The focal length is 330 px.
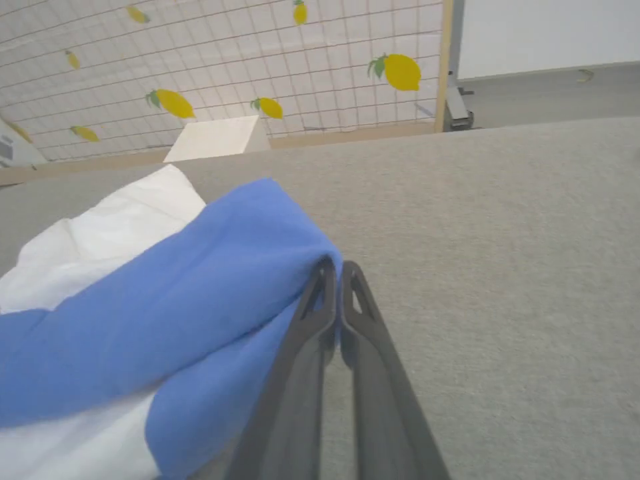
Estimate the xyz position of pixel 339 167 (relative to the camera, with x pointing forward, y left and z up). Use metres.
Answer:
(0.327, -0.020, 0.072)

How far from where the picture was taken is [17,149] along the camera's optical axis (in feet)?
3.52

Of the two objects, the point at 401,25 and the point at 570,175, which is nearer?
the point at 570,175

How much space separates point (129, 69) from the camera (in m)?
0.81

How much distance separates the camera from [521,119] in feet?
2.92

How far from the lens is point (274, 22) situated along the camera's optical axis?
2.265 feet

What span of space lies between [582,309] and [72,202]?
0.51 metres

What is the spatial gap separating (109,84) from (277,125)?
0.45m

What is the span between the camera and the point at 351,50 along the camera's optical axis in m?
0.72

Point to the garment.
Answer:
(179,299)

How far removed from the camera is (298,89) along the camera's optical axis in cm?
80.4

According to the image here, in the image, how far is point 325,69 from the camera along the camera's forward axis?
75.6 centimetres

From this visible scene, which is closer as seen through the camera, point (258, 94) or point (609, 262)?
point (609, 262)

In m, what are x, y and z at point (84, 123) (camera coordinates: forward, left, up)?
(0.960, 0.698, 0.347)

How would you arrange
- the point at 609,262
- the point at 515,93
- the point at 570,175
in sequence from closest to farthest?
the point at 609,262, the point at 570,175, the point at 515,93

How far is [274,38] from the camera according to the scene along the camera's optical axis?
2.349ft

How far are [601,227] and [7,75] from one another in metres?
1.30
